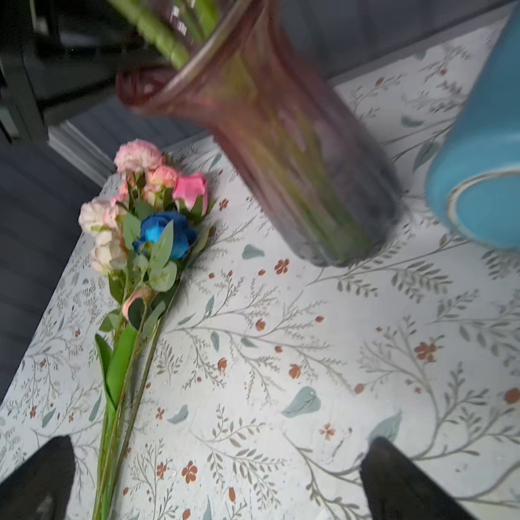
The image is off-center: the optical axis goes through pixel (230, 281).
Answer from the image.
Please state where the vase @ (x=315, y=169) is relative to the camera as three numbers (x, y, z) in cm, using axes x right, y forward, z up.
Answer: 6.0, 20.1, 6.4
